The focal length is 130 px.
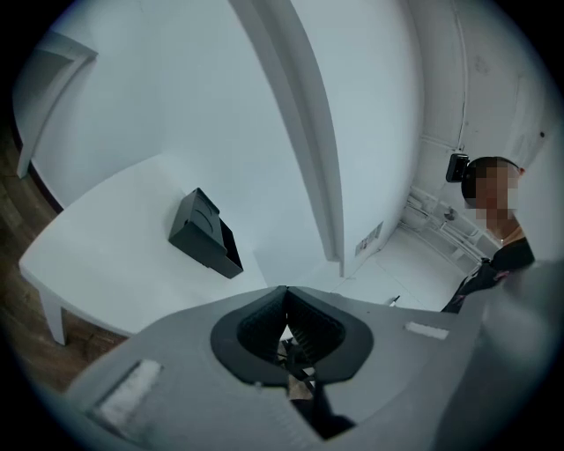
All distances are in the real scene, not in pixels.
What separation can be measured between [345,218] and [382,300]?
1712mm

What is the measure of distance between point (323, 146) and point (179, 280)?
78.3 centimetres

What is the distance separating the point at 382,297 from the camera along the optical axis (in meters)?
1.588

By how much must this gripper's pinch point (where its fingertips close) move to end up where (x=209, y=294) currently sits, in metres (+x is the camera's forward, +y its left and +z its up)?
(0.172, 0.190, -0.121)

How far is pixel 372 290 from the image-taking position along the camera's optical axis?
1.722 metres

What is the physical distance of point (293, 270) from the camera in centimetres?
128.3

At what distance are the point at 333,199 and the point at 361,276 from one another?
5.712ft

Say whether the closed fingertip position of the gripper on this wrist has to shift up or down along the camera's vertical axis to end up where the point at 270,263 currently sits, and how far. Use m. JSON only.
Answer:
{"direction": "down", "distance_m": 0.272}

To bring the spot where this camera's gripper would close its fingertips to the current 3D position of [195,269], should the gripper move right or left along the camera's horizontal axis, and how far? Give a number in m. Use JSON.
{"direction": "left", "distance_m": 0.229}

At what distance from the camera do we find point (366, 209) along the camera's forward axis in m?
1.009

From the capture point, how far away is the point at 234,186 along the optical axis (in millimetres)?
606

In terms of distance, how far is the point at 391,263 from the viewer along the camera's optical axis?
178.6 centimetres

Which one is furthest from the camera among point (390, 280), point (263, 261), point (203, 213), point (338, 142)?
point (390, 280)

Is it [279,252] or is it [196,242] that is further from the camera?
[279,252]

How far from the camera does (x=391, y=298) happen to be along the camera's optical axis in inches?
59.71

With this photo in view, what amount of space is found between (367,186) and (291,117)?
69.5 centimetres

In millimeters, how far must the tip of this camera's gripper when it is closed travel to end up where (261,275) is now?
716

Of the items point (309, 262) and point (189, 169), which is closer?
point (189, 169)

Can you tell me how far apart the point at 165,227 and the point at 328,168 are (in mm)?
780

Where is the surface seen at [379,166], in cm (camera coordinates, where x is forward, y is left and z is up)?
(79.6, -69.7, 42.3)

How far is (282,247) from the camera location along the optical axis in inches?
39.49

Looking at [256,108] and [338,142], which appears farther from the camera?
[338,142]

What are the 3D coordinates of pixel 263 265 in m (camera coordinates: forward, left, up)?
(1.022, 0.159, -0.329)

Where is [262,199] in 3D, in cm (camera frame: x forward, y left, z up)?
(71.1, 11.4, 13.5)

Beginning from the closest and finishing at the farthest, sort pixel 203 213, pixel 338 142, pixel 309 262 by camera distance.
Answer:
pixel 203 213
pixel 338 142
pixel 309 262

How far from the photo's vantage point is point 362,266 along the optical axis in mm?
1985

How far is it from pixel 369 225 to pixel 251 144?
1308mm
